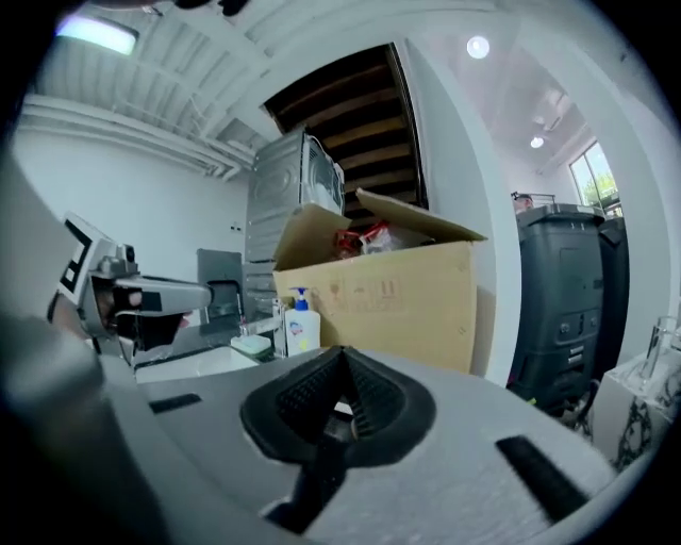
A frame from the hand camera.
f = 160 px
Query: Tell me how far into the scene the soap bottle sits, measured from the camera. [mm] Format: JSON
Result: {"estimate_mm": 348}
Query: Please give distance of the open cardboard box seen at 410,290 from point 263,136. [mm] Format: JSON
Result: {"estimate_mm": 2428}
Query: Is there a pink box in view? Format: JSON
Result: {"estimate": false}
